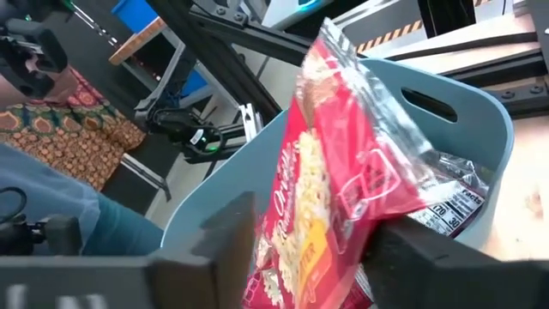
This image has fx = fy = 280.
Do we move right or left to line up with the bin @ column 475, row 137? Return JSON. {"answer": "right"}
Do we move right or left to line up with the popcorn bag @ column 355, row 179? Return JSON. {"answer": "right"}
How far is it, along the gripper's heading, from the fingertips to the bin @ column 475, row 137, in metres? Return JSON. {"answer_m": 0.096}
